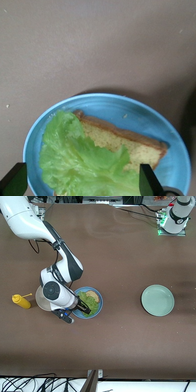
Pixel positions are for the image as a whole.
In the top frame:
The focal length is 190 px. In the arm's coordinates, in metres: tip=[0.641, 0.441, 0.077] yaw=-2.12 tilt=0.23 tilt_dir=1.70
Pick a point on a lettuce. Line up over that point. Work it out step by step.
Lettuce: pixel (82, 170)
Going straight down, the gripper lands at: (96, 139)
Gap right in the image: about -0.015 m
Gap up in the image: about -0.035 m
Image right, in the arm's axes = (cos(yaw), sin(yaw)) = (cos(-2.12), sin(-2.12)) = (-0.522, -0.853)
Image up, in the arm's axes = (-sin(yaw), cos(yaw)) = (0.853, -0.522)
Move = gap right * image right + gap up * image up = -0.015 * (-0.522, -0.853) + (-0.035) * (0.853, -0.522) = (-0.022, 0.031) m
Goal = tip + move = (0.641, 0.441) + (-0.022, 0.031) = (0.619, 0.472) m
Length of the move = sqrt((-0.022)^2 + 0.031^2) = 0.038 m
Lined up to begin with (within 0.02 m)? 0.038 >= 0.02, so no
